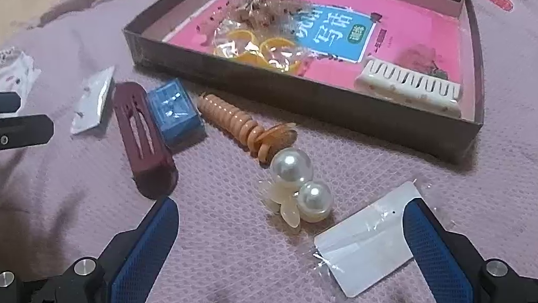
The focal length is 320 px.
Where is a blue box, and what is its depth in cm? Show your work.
Location: (174, 115)
Edge pixels: (156, 124), (195, 105)
Span in the image = √((195 − 156)² + (124 − 105)²) = 43 px
Real span ≈ 3.1 cm
Depth = focal length × real span / span in the image = 320 × 3.1 / 43 = 23.1 cm
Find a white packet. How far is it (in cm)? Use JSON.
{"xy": [369, 253], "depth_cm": 16.0}
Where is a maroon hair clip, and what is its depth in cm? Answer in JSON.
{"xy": [145, 135], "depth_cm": 21.7}
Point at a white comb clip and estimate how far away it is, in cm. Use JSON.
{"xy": [411, 85], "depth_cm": 19.8}
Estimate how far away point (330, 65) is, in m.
0.268
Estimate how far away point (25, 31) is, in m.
0.361
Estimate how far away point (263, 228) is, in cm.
17.8
